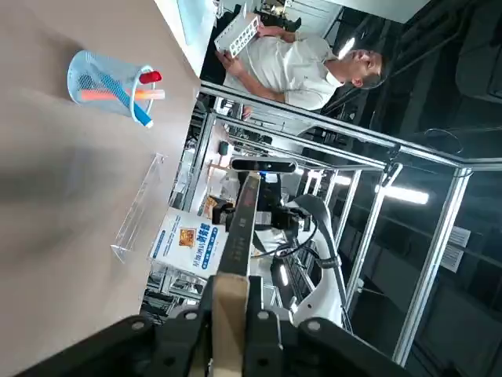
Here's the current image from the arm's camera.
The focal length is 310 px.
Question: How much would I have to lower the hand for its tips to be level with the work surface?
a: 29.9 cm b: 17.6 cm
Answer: a

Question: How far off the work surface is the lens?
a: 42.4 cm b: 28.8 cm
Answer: b

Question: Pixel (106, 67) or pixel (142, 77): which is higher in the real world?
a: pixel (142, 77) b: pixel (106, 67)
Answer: a

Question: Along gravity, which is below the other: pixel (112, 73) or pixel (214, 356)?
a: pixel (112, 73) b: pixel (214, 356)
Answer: a

